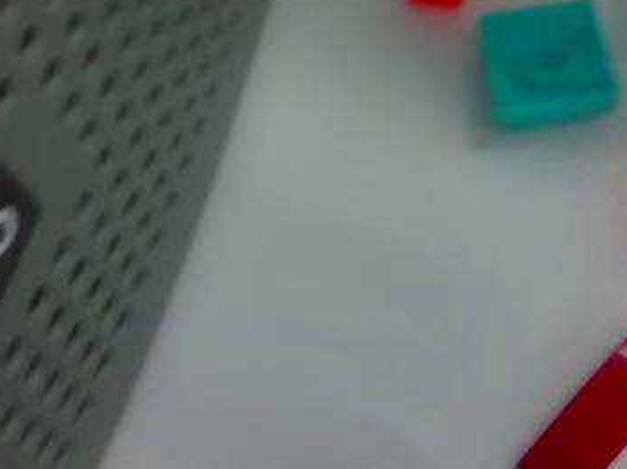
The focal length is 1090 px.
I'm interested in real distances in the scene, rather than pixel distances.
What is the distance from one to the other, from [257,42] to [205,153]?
0.139 feet

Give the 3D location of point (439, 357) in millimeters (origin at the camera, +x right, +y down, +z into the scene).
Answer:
(31, 30, 267)

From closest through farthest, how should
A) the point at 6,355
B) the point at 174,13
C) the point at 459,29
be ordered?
the point at 6,355
the point at 174,13
the point at 459,29

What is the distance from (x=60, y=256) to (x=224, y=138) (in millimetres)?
93

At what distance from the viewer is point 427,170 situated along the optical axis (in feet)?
0.943

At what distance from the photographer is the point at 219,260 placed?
28.2 centimetres

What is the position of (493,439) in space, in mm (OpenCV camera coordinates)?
(42, 48, 259)

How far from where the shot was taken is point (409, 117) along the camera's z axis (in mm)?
294

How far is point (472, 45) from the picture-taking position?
11.85 inches

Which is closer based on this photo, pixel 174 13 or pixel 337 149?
pixel 174 13

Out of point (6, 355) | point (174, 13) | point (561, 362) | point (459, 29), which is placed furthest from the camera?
point (459, 29)

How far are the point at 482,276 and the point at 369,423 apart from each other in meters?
0.047

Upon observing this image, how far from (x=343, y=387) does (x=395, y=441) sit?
18 millimetres

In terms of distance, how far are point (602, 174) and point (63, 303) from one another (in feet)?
0.479

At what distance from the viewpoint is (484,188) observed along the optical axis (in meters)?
0.284

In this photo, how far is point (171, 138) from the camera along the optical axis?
0.794 feet

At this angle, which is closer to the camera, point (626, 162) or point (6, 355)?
point (6, 355)

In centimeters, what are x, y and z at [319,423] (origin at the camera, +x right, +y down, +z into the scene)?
(0.2, 4.5, 26.4)

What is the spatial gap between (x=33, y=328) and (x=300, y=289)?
9.2 cm

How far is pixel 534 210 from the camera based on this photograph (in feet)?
0.919

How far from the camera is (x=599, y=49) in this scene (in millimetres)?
285

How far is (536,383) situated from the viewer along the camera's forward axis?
0.263 metres
